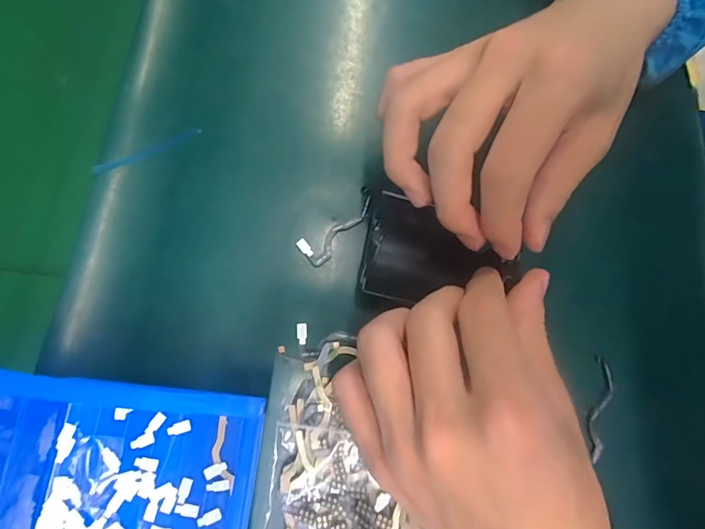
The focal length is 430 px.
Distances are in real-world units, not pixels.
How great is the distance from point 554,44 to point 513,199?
0.203 ft

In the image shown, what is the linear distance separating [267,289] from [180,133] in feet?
0.345

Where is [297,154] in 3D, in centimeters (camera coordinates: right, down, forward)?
(-3.3, -6.7, 25.6)

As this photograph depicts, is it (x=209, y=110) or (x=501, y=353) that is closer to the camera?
(x=501, y=353)

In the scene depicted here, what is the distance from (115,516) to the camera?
20.0cm

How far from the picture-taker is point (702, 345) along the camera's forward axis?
279mm

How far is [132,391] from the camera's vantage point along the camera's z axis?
209mm

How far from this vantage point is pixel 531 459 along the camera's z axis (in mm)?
142

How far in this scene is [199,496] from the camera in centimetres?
20.8

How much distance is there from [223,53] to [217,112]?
4.1cm

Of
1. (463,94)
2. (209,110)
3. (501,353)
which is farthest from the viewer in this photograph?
(209,110)

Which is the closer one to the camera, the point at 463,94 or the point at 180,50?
the point at 463,94

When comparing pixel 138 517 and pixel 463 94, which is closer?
pixel 463 94

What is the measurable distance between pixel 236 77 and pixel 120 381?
0.184m

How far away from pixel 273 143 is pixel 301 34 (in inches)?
3.29

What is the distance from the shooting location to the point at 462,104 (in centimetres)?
17.8

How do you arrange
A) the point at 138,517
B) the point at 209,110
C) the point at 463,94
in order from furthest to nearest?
the point at 209,110, the point at 138,517, the point at 463,94

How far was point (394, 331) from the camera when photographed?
0.588ft

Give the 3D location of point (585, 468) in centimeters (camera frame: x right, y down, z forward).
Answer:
(8.5, 7.4, 16.9)

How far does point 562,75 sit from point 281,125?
0.158 m

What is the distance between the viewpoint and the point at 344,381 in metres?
0.189

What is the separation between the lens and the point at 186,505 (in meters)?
0.206

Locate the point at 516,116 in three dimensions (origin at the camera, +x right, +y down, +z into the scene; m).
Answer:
(0.064, -0.058, 0.168)
